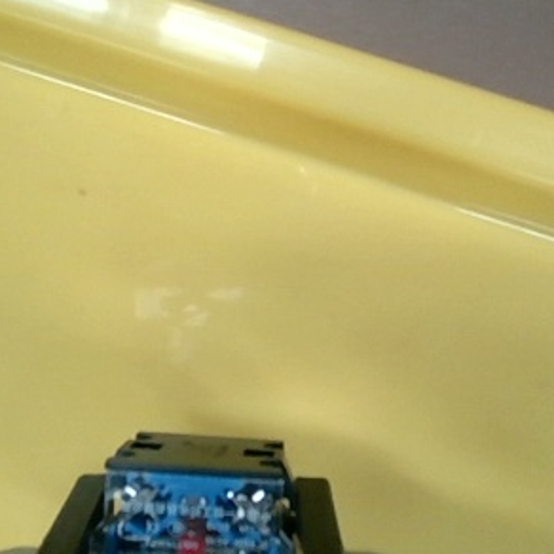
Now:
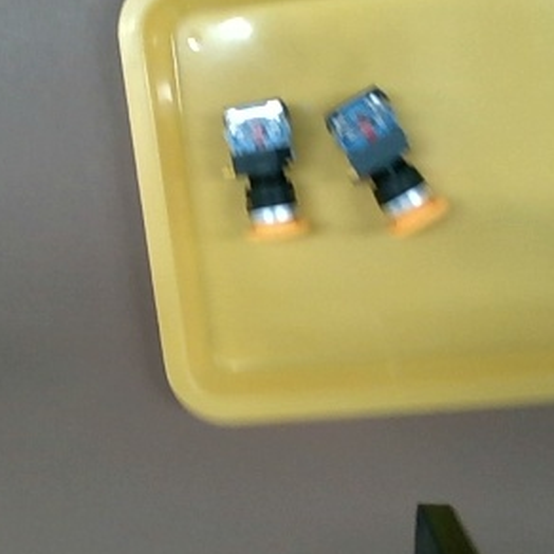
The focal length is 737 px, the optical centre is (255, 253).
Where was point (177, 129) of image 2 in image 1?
out of view
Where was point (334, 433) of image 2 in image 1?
out of view
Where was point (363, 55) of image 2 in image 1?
[237, 277]
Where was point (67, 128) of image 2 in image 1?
out of view
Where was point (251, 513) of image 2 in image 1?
out of view
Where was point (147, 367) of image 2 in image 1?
out of view
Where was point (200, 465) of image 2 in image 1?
out of view
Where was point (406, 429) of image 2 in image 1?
out of view
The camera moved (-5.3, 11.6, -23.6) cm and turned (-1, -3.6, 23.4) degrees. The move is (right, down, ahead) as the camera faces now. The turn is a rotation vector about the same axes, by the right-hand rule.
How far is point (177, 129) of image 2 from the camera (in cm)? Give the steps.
Same point in image 1: out of view, so can't triangulate
Estimated depth ≈ 43.5 cm
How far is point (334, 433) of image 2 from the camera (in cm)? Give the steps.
Same point in image 1: out of view, so can't triangulate
Estimated depth ≈ 47.0 cm
